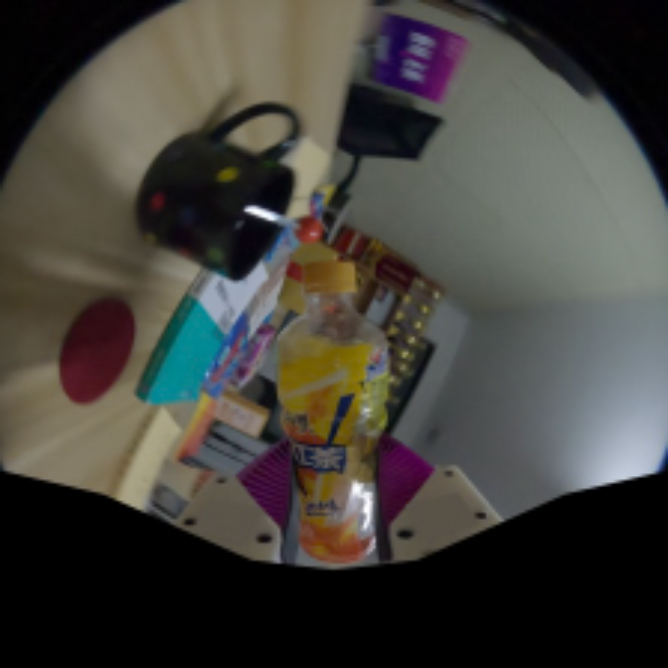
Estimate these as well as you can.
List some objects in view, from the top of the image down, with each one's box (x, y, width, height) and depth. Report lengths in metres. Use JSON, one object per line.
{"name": "black mug", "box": [137, 101, 164, 179], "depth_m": 0.108}
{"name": "red ball", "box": [295, 218, 30, 27], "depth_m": 0.199}
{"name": "teal box", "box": [137, 295, 90, 111], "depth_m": 0.269}

